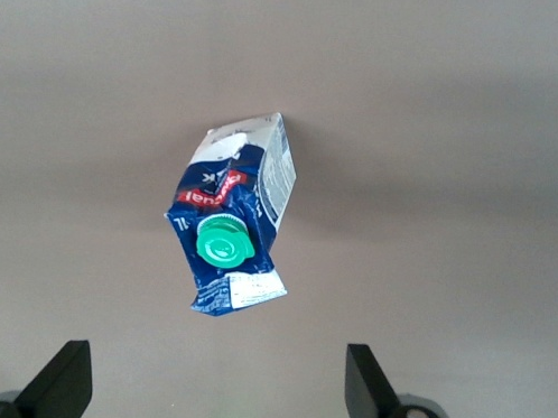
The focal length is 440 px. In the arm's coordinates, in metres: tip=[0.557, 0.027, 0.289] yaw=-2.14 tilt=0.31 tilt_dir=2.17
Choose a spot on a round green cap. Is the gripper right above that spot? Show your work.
Round green cap: pixel (224, 245)
Going straight down, the gripper lands at: (253, 229)
Error right in the image ~ -0.016 m
Error up in the image ~ -0.008 m
Image right, in the arm's axes = (cos(yaw), sin(yaw)) = (cos(-2.14), sin(-2.14)) = (-0.539, -0.842)
Image up, in the arm's axes = (-sin(yaw), cos(yaw)) = (0.842, -0.539)
Move = error right * image right + error up * image up = -0.016 * (-0.539, -0.842) + (-0.008) * (0.842, -0.539) = (0.002, 0.018) m
Target = tip + move = (0.557, 0.027) + (0.002, 0.018) = (0.559, 0.045) m
Distance to move = sqrt(0.002**2 + 0.018**2) = 0.018 m
Lined up (within 0.02 m)? 0.018 < 0.02, so yes
